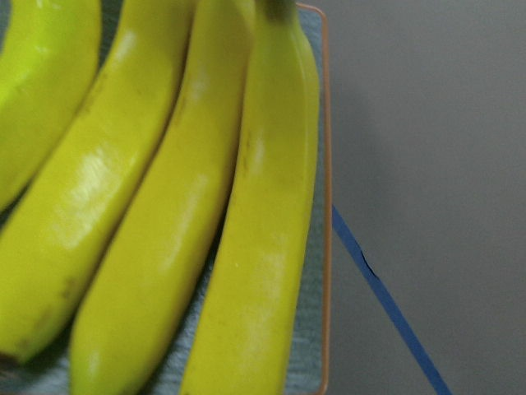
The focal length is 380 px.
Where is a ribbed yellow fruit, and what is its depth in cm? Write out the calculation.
Location: (112, 164)
Edges: (52, 155), (131, 195)
Size in the image = √((131 − 52)² + (195 − 155)²) = 89 px
Real size ≈ 3.2 cm
Distance from the camera = focal length × real size ÷ size in the image = 380 × 3.2 ÷ 89 = 13.7 cm
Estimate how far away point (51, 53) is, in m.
0.148
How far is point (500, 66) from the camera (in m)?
0.384
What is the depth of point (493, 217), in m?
0.329
